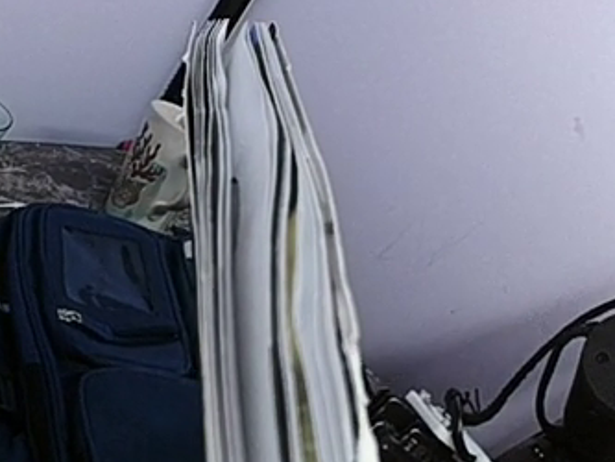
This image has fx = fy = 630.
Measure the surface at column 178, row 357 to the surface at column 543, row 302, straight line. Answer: Approximately 48.2cm.
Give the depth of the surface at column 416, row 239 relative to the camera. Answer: It's roughly 82.4cm from the lens.
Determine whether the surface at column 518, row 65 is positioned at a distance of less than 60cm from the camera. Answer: no
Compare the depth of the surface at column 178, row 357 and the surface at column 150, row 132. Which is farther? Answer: It's the surface at column 150, row 132.
